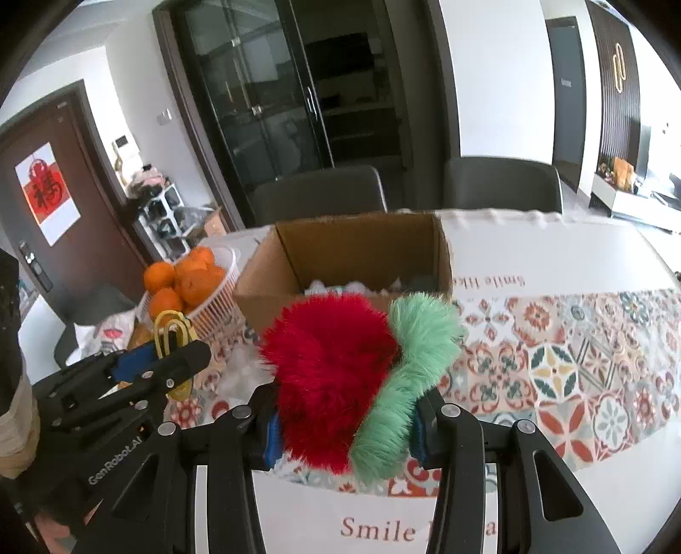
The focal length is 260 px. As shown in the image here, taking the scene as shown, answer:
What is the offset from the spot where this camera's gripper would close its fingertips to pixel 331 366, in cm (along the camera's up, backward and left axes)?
(1.2, 4.2, 0.6)

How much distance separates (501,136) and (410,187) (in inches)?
27.80

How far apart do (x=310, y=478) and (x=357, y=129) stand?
3.33 m

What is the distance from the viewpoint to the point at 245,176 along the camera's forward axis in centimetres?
156.6

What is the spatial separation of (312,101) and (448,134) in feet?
2.49

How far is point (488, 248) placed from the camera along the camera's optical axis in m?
0.47

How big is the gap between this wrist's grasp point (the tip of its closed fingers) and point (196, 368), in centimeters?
9.0

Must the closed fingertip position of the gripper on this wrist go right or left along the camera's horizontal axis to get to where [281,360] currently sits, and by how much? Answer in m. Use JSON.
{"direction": "left", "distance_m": 0.025}

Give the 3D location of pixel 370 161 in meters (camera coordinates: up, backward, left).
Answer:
(1.615, -2.928, -0.324)

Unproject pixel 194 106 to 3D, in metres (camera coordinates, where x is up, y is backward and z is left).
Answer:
(1.178, -1.138, 0.950)

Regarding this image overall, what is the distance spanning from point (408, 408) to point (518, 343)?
336 millimetres

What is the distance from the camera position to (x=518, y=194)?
556 mm

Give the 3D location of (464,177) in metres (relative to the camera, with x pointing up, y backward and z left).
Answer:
(0.301, -0.583, -0.313)

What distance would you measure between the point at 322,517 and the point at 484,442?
264mm

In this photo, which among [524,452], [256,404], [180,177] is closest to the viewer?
[524,452]

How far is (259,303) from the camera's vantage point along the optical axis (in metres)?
0.28

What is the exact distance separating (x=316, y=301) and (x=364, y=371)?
0.117 ft

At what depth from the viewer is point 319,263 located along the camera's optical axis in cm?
40.8

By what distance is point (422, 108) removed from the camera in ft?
3.88

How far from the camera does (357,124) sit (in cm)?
269.4

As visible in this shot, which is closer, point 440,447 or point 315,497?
point 440,447

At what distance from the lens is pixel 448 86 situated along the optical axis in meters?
0.91

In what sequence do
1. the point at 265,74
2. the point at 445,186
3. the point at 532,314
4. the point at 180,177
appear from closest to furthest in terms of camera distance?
the point at 532,314, the point at 445,186, the point at 265,74, the point at 180,177

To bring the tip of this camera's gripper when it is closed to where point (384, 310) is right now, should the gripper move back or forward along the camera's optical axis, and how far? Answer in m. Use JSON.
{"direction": "forward", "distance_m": 0.110}

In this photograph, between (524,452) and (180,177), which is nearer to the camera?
(524,452)

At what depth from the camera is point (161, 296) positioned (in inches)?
14.90

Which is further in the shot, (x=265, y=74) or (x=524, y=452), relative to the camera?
(x=265, y=74)
